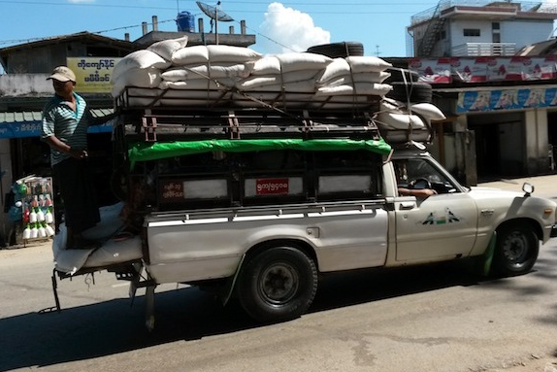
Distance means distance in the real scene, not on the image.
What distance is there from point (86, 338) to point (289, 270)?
2144 millimetres

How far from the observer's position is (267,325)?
17.1ft

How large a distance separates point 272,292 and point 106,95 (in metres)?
11.7

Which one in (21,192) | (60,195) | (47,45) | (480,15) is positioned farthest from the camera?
(480,15)

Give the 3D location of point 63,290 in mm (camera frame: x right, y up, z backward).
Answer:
(-3037, -1479, -7430)

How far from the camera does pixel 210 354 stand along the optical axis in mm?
4626

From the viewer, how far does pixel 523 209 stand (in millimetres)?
6346

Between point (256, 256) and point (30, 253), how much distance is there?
28.7 ft

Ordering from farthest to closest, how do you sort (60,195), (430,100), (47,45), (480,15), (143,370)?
1. (480,15)
2. (47,45)
3. (430,100)
4. (60,195)
5. (143,370)

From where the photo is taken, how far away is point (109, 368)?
4.46 m

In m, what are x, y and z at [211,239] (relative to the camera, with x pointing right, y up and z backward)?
(-0.63, -0.50, -4.86)

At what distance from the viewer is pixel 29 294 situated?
24.5 ft

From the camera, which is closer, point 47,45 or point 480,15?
point 47,45

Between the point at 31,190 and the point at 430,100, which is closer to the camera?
the point at 430,100

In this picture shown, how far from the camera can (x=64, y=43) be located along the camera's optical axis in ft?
63.1

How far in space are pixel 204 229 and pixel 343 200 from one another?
5.00 ft

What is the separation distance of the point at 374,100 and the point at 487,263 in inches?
96.2

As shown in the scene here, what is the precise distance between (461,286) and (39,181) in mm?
10772

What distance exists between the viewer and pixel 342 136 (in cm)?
541

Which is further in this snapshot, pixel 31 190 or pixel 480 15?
pixel 480 15

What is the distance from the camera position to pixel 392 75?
6381mm

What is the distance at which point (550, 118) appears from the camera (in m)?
23.7

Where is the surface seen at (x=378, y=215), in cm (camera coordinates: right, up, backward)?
(107, -31, -555)
